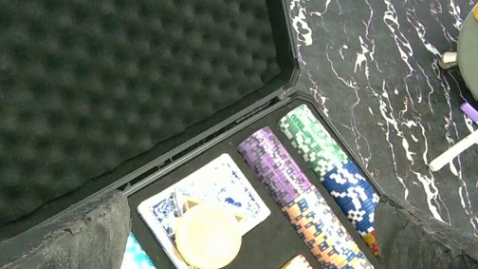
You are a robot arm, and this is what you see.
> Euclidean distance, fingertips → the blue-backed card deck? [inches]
7.7
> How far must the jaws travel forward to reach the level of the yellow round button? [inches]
2.9
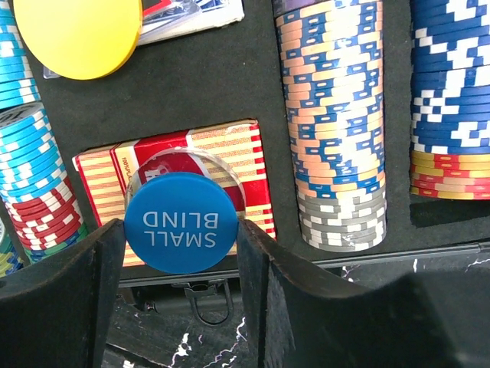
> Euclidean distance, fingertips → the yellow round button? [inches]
3.4
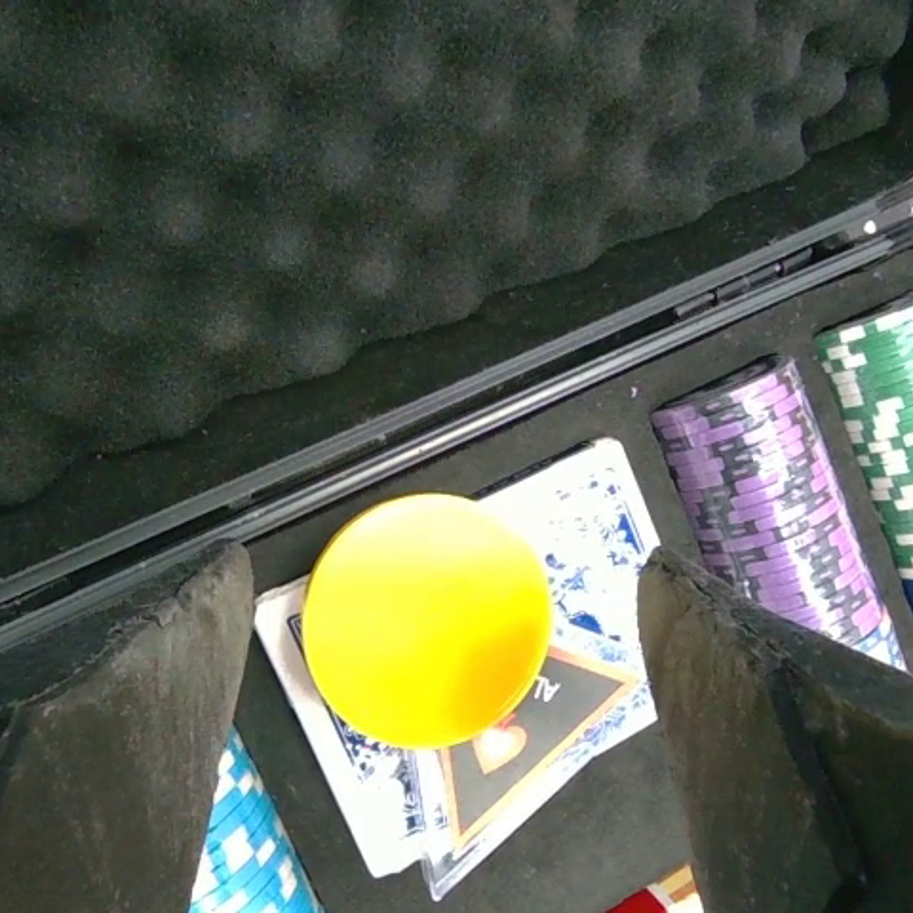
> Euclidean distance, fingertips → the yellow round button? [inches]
0.7
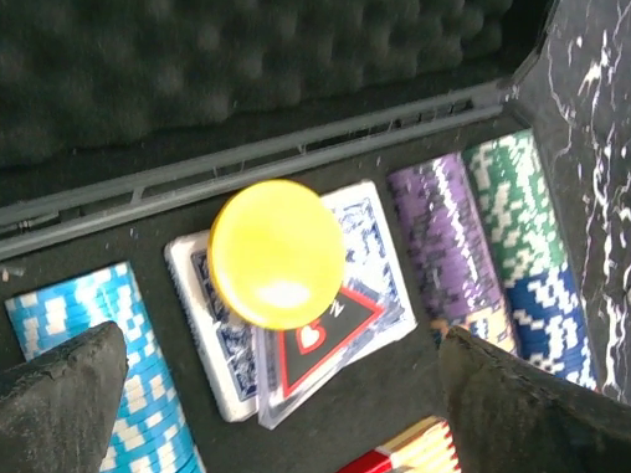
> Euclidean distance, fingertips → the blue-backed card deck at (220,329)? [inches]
1.7
